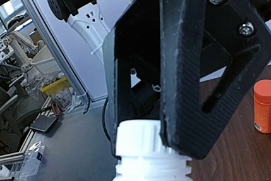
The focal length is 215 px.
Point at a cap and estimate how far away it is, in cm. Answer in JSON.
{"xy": [139, 138], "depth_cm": 6.9}
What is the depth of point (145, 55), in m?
0.127
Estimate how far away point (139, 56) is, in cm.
12.6
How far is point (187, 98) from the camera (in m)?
0.067
